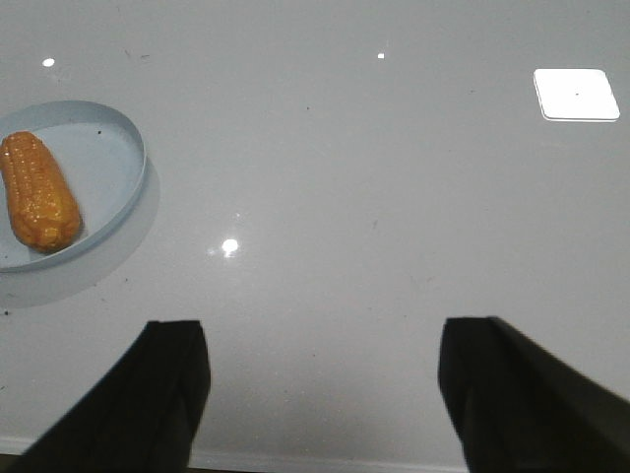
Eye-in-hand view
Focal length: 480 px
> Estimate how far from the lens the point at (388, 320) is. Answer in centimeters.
34.8 centimeters
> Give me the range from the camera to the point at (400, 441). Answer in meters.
0.303 meters
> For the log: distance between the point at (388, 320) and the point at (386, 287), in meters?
0.026 meters
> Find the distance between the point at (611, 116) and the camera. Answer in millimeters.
452 millimeters
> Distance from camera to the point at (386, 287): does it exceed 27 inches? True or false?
false
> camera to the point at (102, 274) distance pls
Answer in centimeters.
37.8 centimeters
